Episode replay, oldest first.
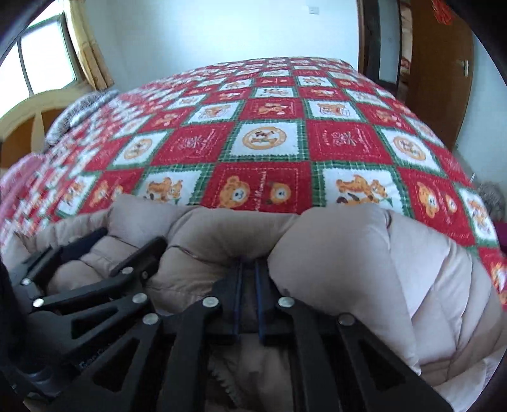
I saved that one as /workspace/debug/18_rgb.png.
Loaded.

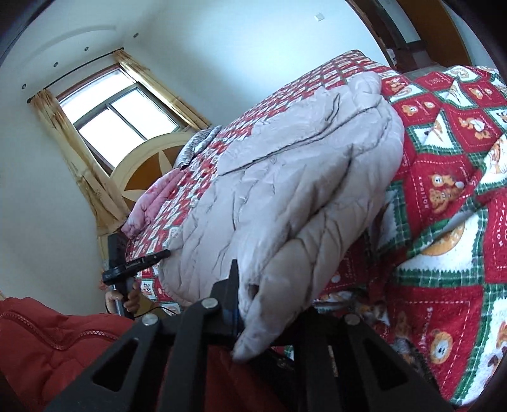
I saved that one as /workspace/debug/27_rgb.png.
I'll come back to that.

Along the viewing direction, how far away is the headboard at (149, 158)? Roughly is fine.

About 1.72m

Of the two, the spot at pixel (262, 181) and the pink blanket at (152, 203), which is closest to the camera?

The spot at pixel (262, 181)

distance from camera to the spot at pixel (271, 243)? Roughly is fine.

About 0.09m

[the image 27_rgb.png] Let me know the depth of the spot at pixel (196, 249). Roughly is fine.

About 0.35m

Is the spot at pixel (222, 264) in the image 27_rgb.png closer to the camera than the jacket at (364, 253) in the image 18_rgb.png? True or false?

False

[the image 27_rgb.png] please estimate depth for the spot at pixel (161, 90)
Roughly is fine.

About 1.86m

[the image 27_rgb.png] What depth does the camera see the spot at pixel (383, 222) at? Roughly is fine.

About 0.14m

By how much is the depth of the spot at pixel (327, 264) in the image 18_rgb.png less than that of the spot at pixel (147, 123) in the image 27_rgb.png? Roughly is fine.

1.82m

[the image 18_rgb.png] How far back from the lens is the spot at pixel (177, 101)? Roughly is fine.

About 0.38m

